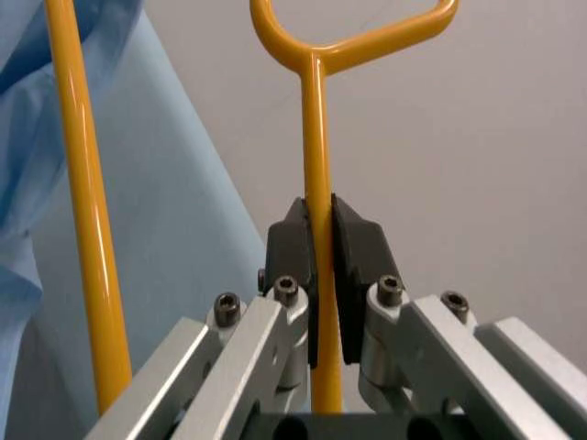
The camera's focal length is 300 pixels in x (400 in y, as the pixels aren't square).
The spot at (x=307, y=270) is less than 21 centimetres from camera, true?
yes

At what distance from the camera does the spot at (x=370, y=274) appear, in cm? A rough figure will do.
10 centimetres

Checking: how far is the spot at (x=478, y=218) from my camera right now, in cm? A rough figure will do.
63 centimetres

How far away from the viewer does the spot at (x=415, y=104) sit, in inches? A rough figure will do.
26 inches

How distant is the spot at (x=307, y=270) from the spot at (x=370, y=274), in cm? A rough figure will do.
2 centimetres

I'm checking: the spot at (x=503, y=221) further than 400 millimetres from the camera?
yes

